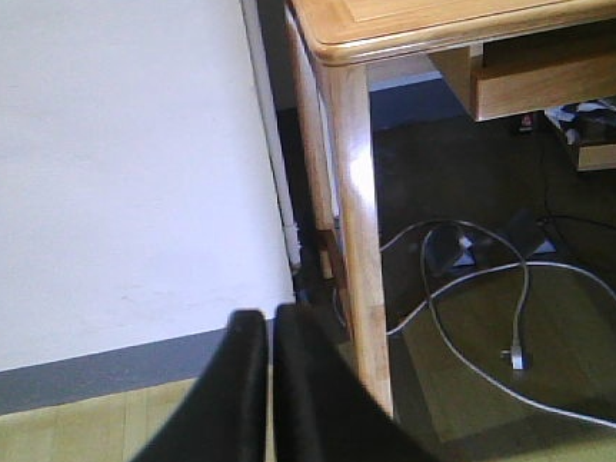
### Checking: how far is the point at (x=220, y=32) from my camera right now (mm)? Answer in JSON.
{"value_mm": 900}

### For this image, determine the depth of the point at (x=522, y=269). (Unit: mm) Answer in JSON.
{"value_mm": 1446}

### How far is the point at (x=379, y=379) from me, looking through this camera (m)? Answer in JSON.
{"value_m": 0.942}

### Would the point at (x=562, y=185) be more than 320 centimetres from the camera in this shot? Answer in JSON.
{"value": false}

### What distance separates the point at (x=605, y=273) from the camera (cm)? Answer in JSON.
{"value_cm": 141.5}

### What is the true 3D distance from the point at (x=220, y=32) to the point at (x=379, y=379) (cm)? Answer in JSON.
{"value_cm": 49.5}

